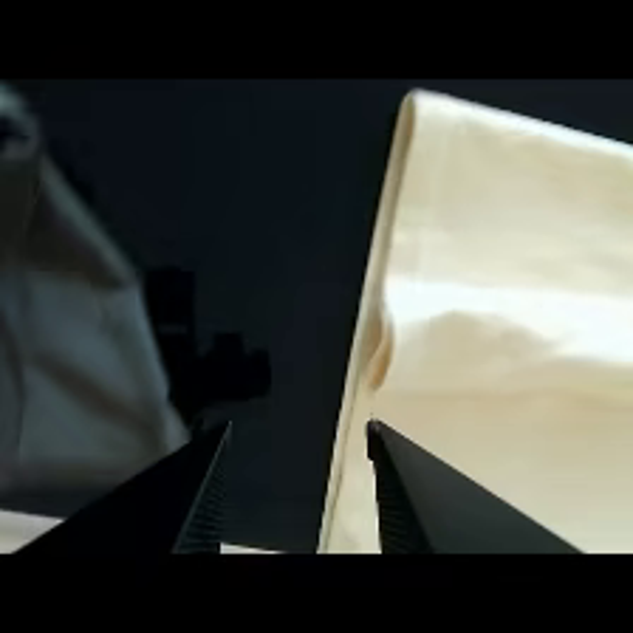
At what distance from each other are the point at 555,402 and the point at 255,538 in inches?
6.93

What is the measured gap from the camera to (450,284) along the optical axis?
0.357 metres

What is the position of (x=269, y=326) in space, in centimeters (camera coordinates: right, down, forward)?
(-1.3, 0.0, 34.2)

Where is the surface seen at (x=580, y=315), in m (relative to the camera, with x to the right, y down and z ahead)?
(0.155, -0.007, 0.369)

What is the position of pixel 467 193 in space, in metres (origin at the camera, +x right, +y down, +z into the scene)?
(0.091, -0.070, 0.357)

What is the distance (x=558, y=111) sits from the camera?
0.365 m

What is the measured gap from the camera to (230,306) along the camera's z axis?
13.27 inches

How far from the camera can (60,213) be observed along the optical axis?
30.1cm

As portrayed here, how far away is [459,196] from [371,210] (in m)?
0.048

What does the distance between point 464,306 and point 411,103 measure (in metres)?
0.109

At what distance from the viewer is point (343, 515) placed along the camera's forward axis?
35.3 centimetres

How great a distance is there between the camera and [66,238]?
0.302 meters

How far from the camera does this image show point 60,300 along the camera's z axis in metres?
0.304

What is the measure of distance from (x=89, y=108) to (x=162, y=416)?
0.484 feet

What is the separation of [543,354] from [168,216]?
210mm

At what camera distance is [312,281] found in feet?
1.135

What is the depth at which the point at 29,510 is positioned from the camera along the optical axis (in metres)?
0.309

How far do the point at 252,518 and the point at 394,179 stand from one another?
0.189 meters
